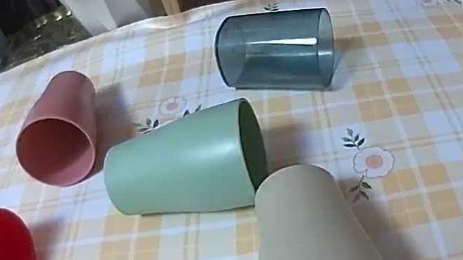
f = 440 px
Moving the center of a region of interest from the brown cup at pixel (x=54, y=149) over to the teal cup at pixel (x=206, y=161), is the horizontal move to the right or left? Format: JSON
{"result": "right"}
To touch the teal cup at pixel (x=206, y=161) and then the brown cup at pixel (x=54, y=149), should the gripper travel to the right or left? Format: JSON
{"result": "left"}
